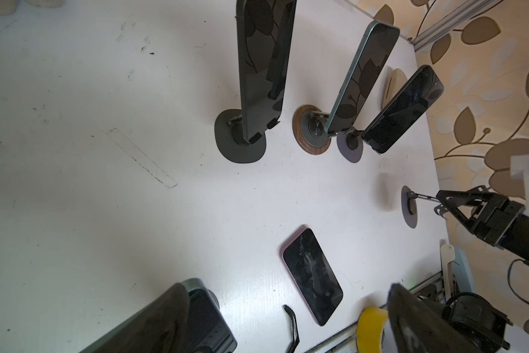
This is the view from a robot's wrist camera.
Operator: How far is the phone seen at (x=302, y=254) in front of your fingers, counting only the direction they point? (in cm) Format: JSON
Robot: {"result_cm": 18.1}
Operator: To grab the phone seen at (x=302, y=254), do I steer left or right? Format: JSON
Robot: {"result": "right"}
